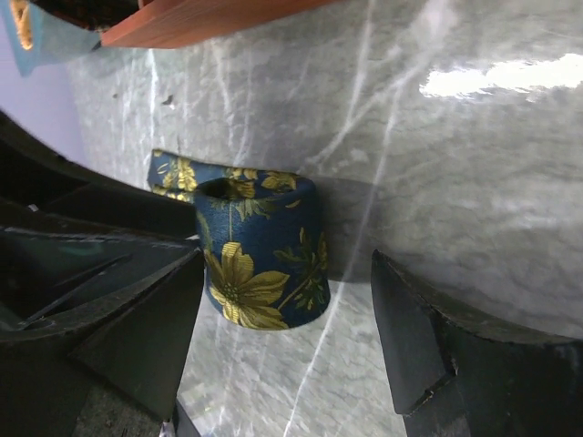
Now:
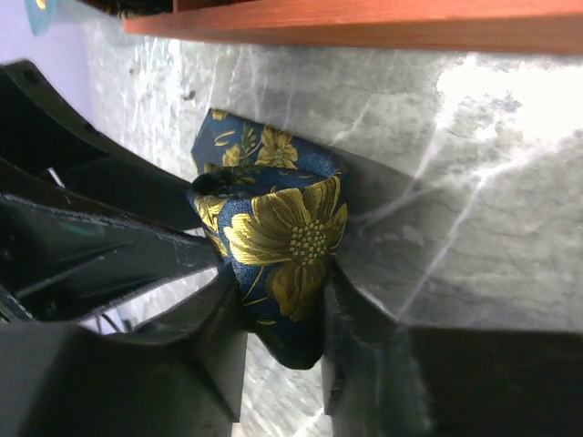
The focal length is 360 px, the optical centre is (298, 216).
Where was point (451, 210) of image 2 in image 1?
[381, 123]
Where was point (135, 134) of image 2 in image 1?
[125, 154]
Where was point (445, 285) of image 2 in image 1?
[389, 188]
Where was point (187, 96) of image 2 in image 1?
[166, 102]
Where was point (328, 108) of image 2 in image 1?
[279, 72]
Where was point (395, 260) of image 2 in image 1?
[350, 183]
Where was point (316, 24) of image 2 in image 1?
out of view
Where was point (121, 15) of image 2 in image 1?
[98, 29]
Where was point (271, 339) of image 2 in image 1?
moved
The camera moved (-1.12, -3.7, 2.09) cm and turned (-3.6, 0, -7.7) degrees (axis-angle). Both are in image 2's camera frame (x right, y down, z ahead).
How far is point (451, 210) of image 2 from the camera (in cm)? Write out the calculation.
In image 1: (381, 123)
Lens distortion: small
Corrected for the turn = (381, 123) rotated by (3.6, 0, 7.7) degrees = (396, 111)
Shift in y = 111 - 210 = -99 px
Pixels from centre = 111 - 216 = -105 px
Depth = (focal length · move down - pixels from centre · move ahead) / shift = (360 · (-3.7) - (-105) · 2.09) / (-99) = (-1332 - (-219.45)) / (-99) = -1112.55 / (-99) = 11.2 cm
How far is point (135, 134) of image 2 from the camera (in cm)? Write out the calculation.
In image 1: (125, 154)
Lens distortion: small
Corrected for the turn = (125, 154) rotated by (3.6, 0, 7.7) degrees = (134, 107)
Shift in y = 107 - 134 = -27 px
Pixels from centre = 107 - 216 = -109 px
Depth = (focal length · move down - pixels from centre · move ahead) / shift = (360 · (-3.7) - (-109) · 2.09) / (-27) = (-1332 - (-227.81)) / (-27) = -1104.19 / (-27) = 40.9 cm
